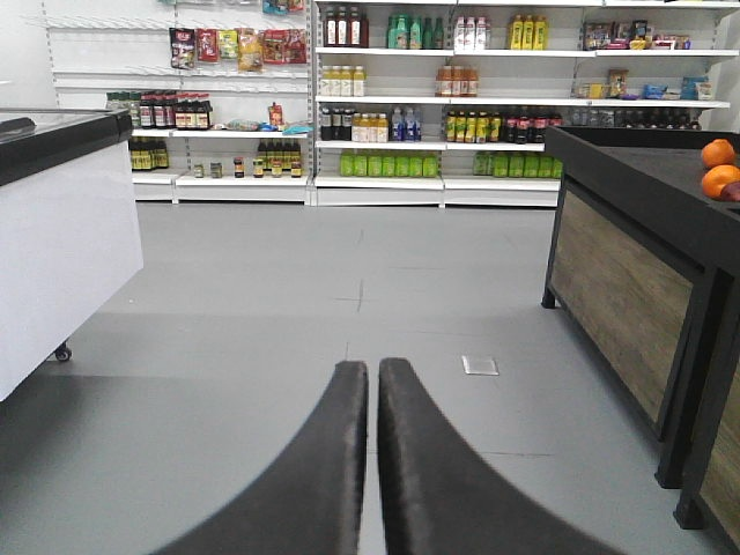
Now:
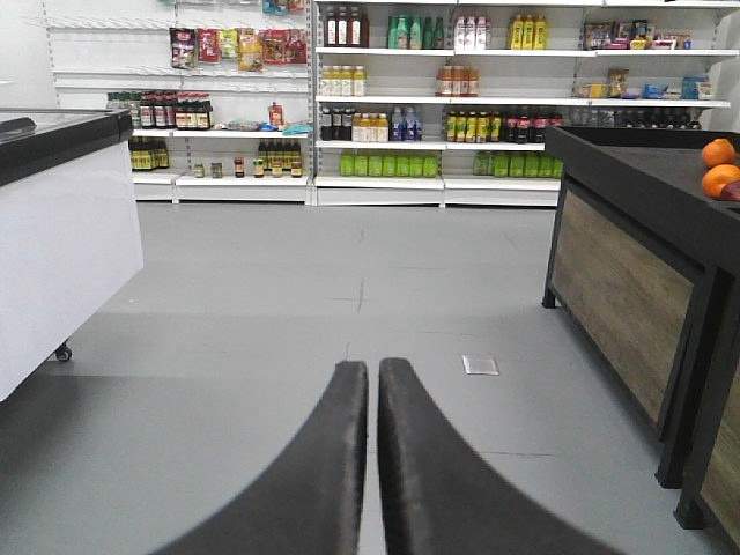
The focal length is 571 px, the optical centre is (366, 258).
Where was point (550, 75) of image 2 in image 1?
[550, 76]
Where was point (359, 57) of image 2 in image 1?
[358, 57]
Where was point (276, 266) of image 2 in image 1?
[276, 266]
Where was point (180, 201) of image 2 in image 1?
[180, 201]
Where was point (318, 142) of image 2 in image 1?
[318, 142]
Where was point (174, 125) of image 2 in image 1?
[173, 125]
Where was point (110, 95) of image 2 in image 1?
[109, 95]
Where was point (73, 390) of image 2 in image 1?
[73, 390]
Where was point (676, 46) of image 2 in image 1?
[676, 47]
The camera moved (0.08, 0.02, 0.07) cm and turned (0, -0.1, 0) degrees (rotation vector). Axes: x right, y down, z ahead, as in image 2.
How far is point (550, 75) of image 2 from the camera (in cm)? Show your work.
Match in image 1: (550, 76)
Lens distortion: small
With the camera's turn undone = (550, 76) rotated by (0, 0.1, 0) degrees = (551, 76)
Shift in x = 551 - 550 = 1 px, too small to triangulate
Depth ≈ 394.8 cm
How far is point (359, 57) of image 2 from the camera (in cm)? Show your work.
Match in image 1: (358, 57)
Lens distortion: small
With the camera's turn undone = (358, 57) rotated by (0, 0.1, 0) degrees = (359, 57)
Shift in x = 359 - 359 = 0 px, too small to triangulate
Depth ≈ 393.8 cm
